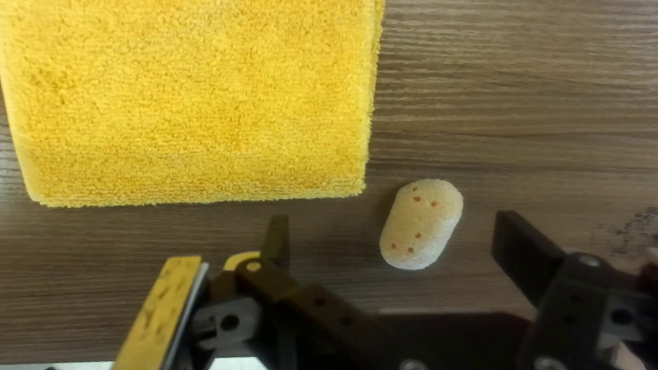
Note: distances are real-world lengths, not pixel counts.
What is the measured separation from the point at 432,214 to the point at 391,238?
30 millimetres

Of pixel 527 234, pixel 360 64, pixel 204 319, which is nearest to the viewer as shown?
pixel 204 319

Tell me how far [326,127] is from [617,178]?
0.673 ft

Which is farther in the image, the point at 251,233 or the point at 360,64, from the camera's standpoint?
the point at 251,233

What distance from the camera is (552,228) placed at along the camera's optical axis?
0.874 ft

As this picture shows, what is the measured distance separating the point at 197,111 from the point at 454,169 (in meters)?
0.161

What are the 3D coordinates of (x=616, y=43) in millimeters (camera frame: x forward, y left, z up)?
(228, -174, 86)

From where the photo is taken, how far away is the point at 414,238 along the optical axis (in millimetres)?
227

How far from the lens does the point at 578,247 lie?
27.4 centimetres

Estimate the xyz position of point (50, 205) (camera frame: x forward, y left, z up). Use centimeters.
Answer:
(22.0, 16.2, -1.1)

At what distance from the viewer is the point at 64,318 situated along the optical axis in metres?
0.254

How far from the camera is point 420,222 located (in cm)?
22.5

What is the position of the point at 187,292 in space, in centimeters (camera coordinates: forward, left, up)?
(10.0, 3.8, -2.8)

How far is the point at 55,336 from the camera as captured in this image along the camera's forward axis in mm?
258

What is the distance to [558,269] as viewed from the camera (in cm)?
11.9

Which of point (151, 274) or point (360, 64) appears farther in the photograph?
point (151, 274)

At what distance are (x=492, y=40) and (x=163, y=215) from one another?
224 millimetres

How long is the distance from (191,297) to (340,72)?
146mm

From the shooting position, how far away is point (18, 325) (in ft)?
0.828

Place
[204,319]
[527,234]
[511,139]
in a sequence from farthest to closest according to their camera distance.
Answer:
[511,139]
[527,234]
[204,319]

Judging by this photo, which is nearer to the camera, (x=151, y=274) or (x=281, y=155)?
(x=281, y=155)

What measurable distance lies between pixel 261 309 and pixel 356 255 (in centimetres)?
16.0

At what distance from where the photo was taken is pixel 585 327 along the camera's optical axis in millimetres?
82
